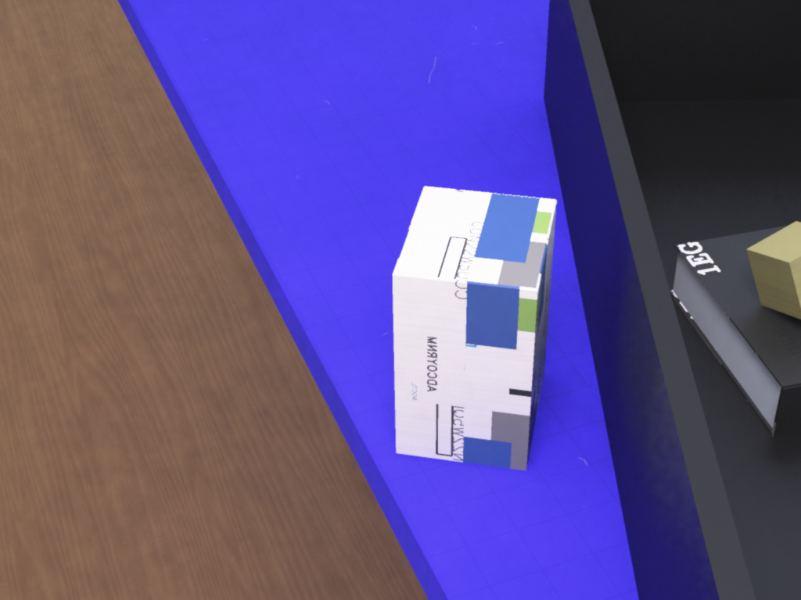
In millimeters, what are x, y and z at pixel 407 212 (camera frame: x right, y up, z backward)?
(5, 55, -836)

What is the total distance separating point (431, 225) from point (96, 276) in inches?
66.17

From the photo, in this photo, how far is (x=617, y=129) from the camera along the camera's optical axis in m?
0.678

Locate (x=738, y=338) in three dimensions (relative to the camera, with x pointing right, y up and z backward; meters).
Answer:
(0.175, -0.020, -0.690)

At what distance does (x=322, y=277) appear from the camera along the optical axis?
2.566 feet

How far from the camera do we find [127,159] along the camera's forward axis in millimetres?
2518

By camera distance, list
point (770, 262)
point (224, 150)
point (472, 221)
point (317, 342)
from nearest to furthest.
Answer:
point (472, 221) → point (770, 262) → point (317, 342) → point (224, 150)

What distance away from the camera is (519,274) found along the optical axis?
23.36 inches

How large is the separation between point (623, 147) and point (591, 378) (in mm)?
126

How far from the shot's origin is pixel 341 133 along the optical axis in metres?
0.914

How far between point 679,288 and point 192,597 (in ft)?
3.557

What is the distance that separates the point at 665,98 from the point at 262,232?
313mm

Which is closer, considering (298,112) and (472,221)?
(472,221)

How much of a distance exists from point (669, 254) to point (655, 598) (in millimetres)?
291

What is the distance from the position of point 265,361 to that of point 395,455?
1393 millimetres

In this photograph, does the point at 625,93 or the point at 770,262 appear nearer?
the point at 770,262

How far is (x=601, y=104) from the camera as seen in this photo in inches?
27.52

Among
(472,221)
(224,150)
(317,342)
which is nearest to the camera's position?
(472,221)

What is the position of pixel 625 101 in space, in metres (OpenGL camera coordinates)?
(0.159, 0.140, -0.939)

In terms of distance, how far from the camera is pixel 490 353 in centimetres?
61.2

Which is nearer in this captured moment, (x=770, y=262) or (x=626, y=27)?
(x=770, y=262)

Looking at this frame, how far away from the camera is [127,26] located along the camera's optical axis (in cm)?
297.3

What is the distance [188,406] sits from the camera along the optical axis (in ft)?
6.433
